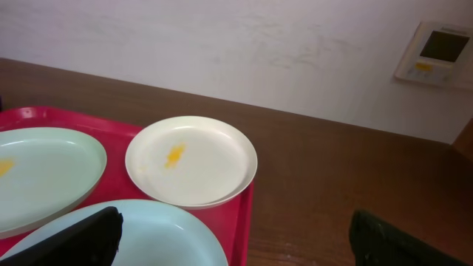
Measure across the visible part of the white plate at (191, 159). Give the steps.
Actual size ≈ 18.3 cm
Edge pixels: (130, 143), (252, 178)
Apparent size = √((252 − 130)² + (178 − 143)²) = 127 px
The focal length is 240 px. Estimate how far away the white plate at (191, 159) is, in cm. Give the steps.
Depth = focal length × actual size / apparent size = 240 × 18.3 / 127 = 34.6 cm
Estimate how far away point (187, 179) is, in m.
0.33
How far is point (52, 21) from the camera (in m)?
0.56
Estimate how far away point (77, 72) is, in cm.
61.3
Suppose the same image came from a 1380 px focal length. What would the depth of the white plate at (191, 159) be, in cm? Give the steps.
Depth = focal length × actual size / apparent size = 1380 × 18.3 / 127 = 198.9 cm
